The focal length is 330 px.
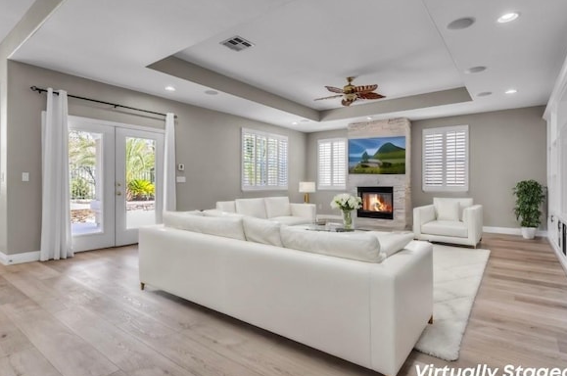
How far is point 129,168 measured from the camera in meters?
5.62

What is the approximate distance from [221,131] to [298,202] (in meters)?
3.42

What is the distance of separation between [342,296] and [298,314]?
0.37 m

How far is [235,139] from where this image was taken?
24.5ft

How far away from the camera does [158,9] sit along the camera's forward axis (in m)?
3.03

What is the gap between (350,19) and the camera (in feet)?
12.2

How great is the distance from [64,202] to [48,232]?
1.51ft

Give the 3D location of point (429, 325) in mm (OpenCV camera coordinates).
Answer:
(1128, 1065, 2524)

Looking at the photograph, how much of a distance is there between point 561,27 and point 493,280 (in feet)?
8.93

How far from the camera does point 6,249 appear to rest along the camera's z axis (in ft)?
14.2

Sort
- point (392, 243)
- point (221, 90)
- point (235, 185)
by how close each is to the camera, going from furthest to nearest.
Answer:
point (235, 185), point (221, 90), point (392, 243)

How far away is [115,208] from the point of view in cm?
541

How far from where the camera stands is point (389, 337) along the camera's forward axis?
1.73m

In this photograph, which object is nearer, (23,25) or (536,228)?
(23,25)

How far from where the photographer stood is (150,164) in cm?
591

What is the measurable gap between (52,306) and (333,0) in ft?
13.0

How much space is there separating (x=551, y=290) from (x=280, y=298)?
304cm

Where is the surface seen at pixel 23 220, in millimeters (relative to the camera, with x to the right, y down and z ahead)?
(-3586, 452, 4443)

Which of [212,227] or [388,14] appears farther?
[388,14]

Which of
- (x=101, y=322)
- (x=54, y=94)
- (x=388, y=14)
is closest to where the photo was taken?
(x=101, y=322)

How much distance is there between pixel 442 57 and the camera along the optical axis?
15.9 ft

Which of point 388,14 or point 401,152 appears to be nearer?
point 388,14

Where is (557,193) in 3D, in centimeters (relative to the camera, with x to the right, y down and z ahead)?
(397, 8, 476)
